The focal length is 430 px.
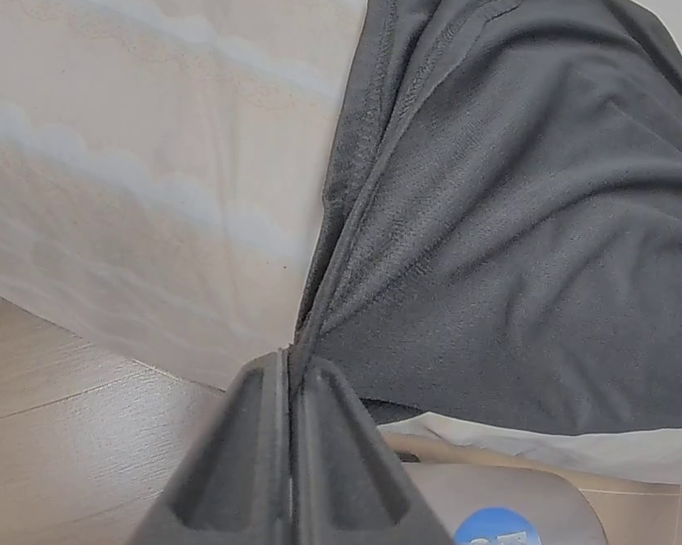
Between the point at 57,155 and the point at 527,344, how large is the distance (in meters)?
0.208

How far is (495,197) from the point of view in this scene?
18.7 centimetres

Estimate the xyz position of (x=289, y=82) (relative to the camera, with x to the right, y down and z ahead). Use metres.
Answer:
(-0.022, -0.084, 0.176)

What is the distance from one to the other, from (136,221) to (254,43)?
0.321ft

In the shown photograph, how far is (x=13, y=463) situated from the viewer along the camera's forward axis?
1.351 ft

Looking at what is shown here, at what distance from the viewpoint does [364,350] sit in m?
0.157

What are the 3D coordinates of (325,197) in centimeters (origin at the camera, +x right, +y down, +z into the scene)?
(-0.6, -2.9, 16.5)

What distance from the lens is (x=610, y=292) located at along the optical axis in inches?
7.94

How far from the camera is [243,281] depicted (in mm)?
182

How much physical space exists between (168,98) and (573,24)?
0.297m

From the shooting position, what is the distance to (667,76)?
316 mm

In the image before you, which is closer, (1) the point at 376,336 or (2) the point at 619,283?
(1) the point at 376,336

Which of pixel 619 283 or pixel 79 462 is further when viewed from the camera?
pixel 79 462

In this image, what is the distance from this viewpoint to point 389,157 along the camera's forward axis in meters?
0.171

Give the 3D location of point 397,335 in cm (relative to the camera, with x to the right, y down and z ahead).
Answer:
(2.0, 2.3, 16.0)

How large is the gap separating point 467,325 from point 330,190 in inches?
2.94

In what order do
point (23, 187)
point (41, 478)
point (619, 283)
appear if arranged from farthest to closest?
point (41, 478)
point (619, 283)
point (23, 187)

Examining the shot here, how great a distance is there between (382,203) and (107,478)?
0.485 meters

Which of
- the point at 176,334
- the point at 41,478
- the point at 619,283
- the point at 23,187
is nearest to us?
the point at 23,187

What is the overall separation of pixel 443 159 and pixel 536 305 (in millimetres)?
74

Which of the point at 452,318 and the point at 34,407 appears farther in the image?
the point at 34,407

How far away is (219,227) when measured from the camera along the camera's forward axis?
163mm

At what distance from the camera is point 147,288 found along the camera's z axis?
0.691ft
